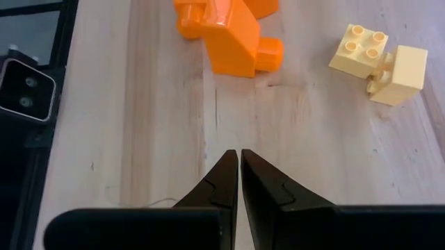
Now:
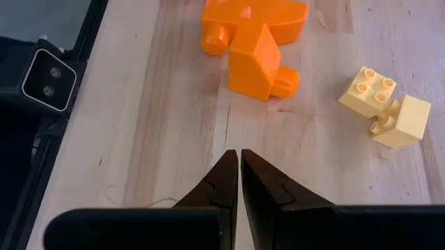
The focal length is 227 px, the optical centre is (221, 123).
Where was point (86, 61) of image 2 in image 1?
[64, 66]
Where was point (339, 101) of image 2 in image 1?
[330, 65]
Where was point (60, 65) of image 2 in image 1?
[36, 74]
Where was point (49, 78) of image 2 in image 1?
[24, 88]
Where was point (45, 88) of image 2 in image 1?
[22, 99]
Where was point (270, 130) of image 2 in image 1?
[261, 108]
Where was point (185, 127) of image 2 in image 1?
[174, 118]
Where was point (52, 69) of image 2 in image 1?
[27, 79]
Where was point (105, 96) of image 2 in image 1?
[88, 99]
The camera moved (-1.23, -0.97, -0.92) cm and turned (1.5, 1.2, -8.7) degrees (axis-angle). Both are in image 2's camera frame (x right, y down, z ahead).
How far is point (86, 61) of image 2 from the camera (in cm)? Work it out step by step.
Match in image 1: (64, 66)
Lens distortion: small
With the camera's turn undone = (64, 66) rotated by (-1.5, -1.2, 8.7) degrees = (68, 48)
Disparity in x = 68 − 86 = -18 px
Pixels from centre = 68 − 221 = -153 px
Depth = (focal length × move right − pixels from centre × move ahead) ÷ disparity = (227 × (-1.23) − (-153) × (-0.92)) ÷ (-18) = (-279.21 − 140.76) ÷ (-18) = -419.97 ÷ (-18) = 23.3 cm
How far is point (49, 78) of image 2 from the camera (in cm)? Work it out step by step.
Match in image 1: (24, 88)
Lens distortion: small
With the camera's turn undone = (24, 88) rotated by (-1.5, -1.2, 8.7) degrees = (24, 63)
Disparity in x = 24 − 49 = -25 px
Pixels from centre = 24 − 221 = -197 px
Depth = (focal length × move right − pixels from centre × move ahead) ÷ disparity = (227 × (-1.23) − (-197) × (-0.92)) ÷ (-25) = (-279.21 − 181.24) ÷ (-25) = -460.45 ÷ (-25) = 18.4 cm
